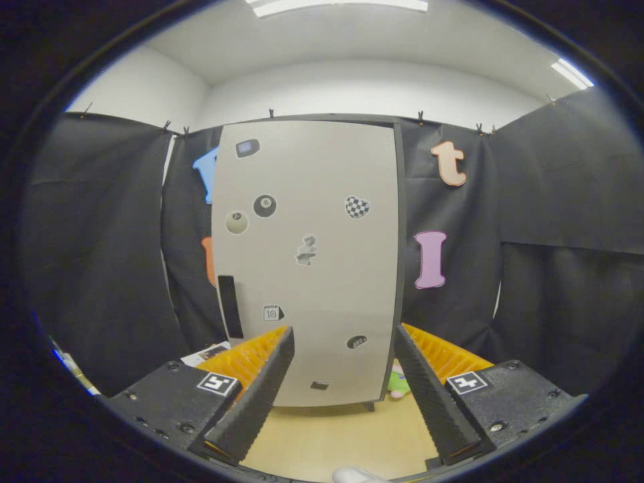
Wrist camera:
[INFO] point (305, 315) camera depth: 40.4 cm
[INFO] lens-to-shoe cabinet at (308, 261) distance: 39.8 cm
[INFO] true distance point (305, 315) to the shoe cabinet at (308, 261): 12.2 cm
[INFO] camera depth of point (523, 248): 70.2 cm
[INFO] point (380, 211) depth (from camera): 40.6 cm
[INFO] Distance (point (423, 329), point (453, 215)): 67.0 cm
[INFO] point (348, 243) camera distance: 40.5 cm
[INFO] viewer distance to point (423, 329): 94.8 cm
